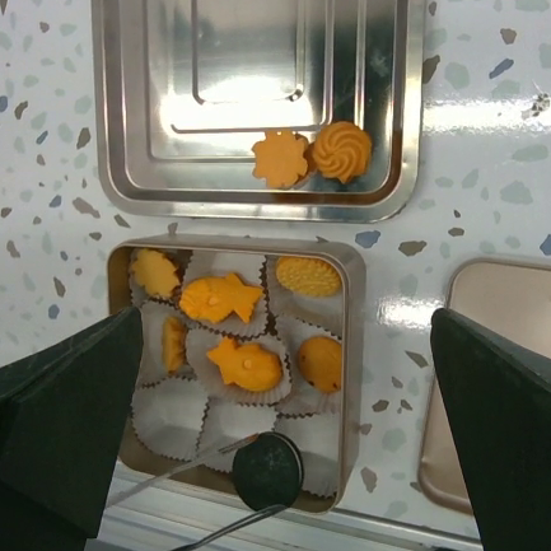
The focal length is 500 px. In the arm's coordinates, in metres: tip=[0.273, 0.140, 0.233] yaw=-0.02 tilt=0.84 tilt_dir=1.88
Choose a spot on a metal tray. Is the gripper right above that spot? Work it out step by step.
Metal tray: at (224, 43)
Where the gripper would land: (394, 256)
Error right in the picture ≈ -0.128 m
Error up in the picture ≈ 0.158 m
Picture right, in the arm's axes = (cos(yaw), sin(yaw)) = (cos(-0.02), sin(-0.02)) = (1.000, -0.020)
Picture up, in the arm's axes = (-sin(yaw), cos(yaw)) = (0.020, 1.000)
Move = error right × picture right + error up × picture up = -0.128 × (1.000, -0.020) + 0.158 × (0.020, 1.000) = (-0.125, 0.161) m
Target = tip + move = (0.273, 0.140) + (-0.125, 0.161) = (0.148, 0.301) m
Length of the move = √((-0.125)² + 0.161²) = 0.204 m
Lined up (within 0.02 m)? 0.204 ≥ 0.02, so no
